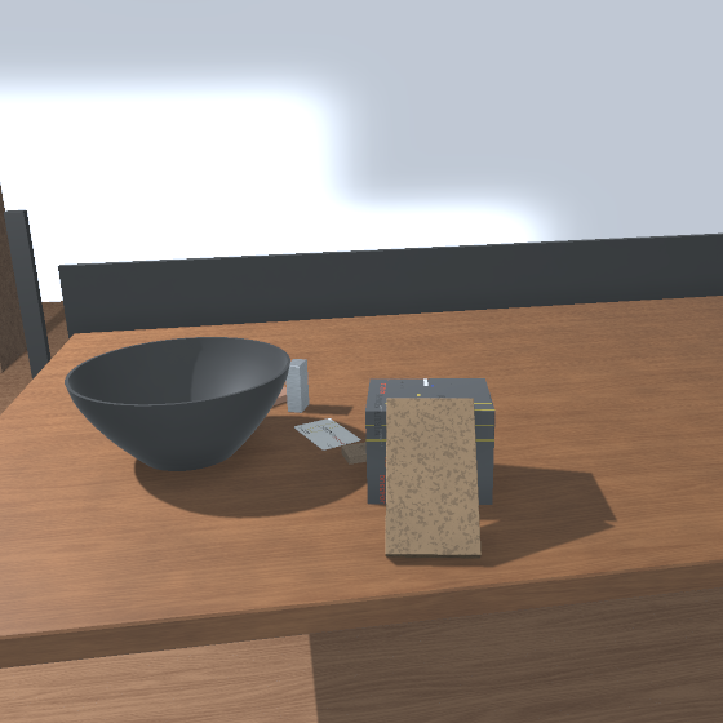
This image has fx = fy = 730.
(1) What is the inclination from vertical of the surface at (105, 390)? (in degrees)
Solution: 30
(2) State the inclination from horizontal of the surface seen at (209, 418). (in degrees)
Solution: 65
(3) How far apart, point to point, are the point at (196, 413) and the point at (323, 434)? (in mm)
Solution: 217
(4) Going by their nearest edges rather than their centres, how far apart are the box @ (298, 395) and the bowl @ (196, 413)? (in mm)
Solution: 45
